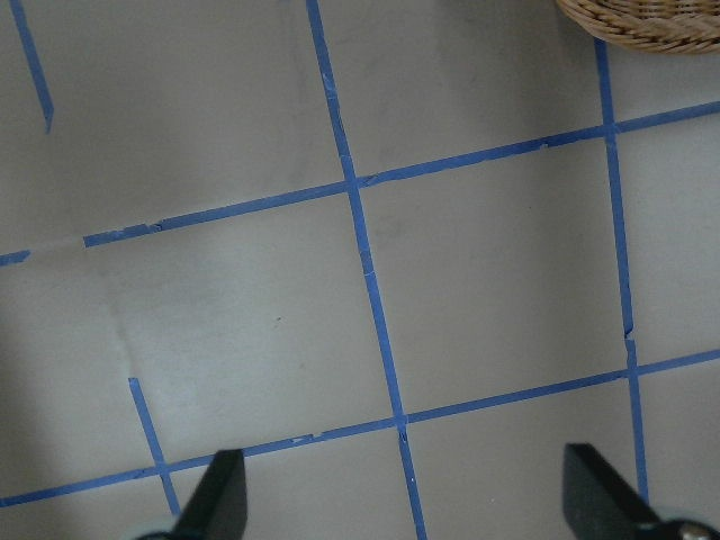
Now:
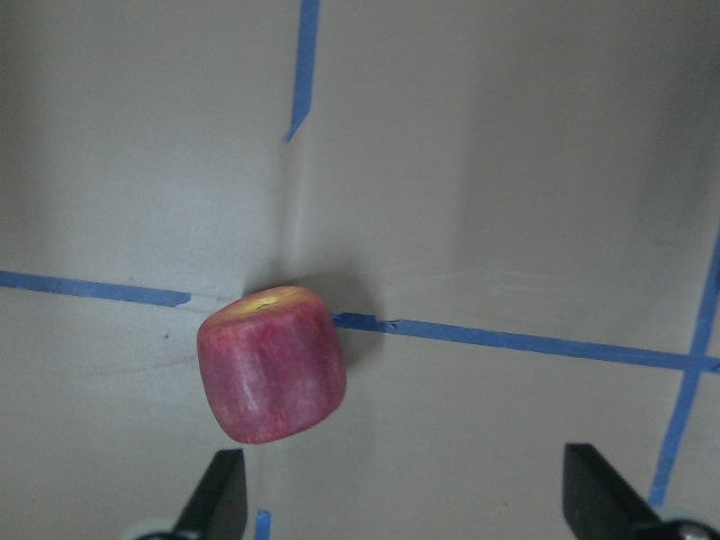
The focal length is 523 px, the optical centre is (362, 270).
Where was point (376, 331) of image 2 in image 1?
[151, 233]
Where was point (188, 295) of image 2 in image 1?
[29, 250]
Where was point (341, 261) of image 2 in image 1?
[111, 196]
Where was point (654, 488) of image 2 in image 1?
[366, 275]
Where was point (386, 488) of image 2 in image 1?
[202, 334]
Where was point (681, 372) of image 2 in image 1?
[346, 194]
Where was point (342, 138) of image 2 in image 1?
[79, 120]
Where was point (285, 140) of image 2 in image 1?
[46, 132]
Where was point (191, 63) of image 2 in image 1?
out of view
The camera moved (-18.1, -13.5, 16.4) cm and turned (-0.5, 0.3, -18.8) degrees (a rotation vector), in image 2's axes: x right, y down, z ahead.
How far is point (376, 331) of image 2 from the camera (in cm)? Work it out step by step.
In image 1: (151, 233)
Lens distortion: small
With the camera's turn undone = (151, 233) rotated by (0.5, -0.3, 18.8) degrees = (172, 162)
Shift in x = 172 - 376 = -204 px
Pixels from centre = 172 - 362 = -190 px
Depth = (focal length * move right - pixels from centre * move ahead) / shift = (523 * (-18.1) - (-190) * 16.4) / (-204) = (-9466.3 - (-3116)) / (-204) = -6350.3 / (-204) = 31.1 cm
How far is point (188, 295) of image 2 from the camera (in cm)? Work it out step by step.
In image 1: (29, 250)
Lens distortion: small
With the camera's turn undone = (29, 250) rotated by (0.5, -0.3, 18.8) degrees = (50, 138)
Shift in y = 138 - 295 = -157 px
Pixels from centre = 138 - 270 = -132 px
Depth = (focal length * move down - pixels from centre * move ahead) / shift = (523 * (-13.5) - (-132) * 16.4) / (-157) = (-7060.5 - (-2164.8)) / (-157) = -4895.7 / (-157) = 31.2 cm
